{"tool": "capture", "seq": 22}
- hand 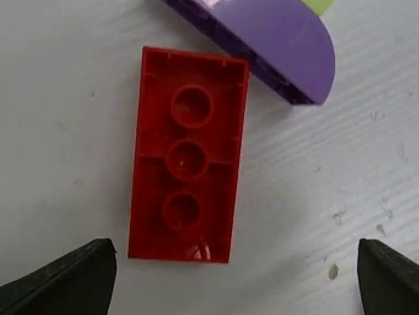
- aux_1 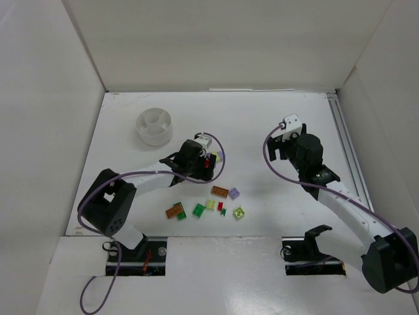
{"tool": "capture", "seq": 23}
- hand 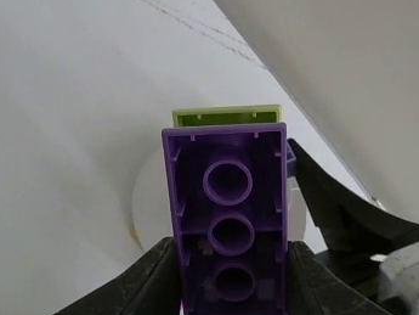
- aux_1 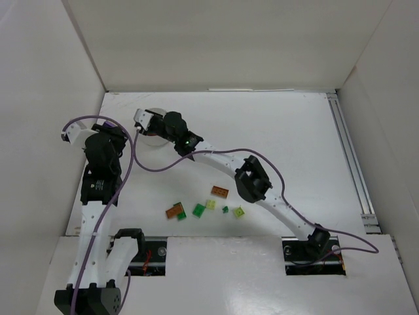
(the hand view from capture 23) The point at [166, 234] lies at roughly 38.1 cm from the camera.
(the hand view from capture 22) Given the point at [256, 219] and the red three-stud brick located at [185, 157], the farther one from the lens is the point at [256, 219].
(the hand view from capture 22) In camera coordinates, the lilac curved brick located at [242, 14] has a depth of 13.4 cm.
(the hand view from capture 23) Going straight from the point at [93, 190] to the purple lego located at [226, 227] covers 31.4 cm.
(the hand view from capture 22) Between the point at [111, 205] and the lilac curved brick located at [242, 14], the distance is 7.7 cm.
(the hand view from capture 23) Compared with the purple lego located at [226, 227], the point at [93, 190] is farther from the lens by 29.5 cm.
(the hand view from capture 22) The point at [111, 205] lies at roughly 16.6 cm from the camera.
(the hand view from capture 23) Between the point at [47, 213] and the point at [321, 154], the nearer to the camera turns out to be the point at [47, 213].
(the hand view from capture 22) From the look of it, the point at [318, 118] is 17.0 cm from the camera.
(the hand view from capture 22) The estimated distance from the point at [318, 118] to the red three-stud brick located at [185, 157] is 5.3 cm.
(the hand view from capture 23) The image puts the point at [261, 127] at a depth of 12.3 cm.
